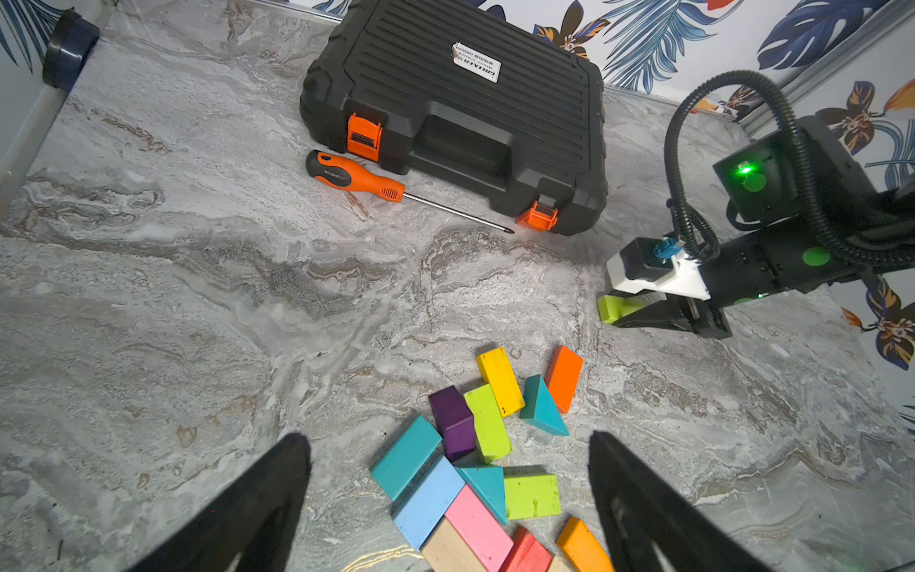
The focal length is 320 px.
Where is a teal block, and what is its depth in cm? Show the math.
Position in the image: (405, 459)
Edge pixels: (392, 446), (419, 469)
Size in pixels = √((419 − 392)² + (469 − 446)²) = 35 px
Actual size ≈ 3.0 cm
Depth = focal length × actual size ÷ size in pixels = 320 × 3.0 ÷ 35 = 27.4 cm
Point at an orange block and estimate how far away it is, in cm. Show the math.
Position in the image: (567, 364)
Edge pixels: (554, 402), (570, 350)
Size in pixels = √((570 − 554)² + (402 − 350)²) = 54 px
Actual size ≈ 5.7 cm
Depth = focal length × actual size ÷ size in pixels = 320 × 5.7 ÷ 54 = 33.8 cm
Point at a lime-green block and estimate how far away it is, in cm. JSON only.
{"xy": [532, 491], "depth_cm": 29.5}
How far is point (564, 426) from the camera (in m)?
0.32
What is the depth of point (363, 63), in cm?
35.7
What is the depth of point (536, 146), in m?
0.38
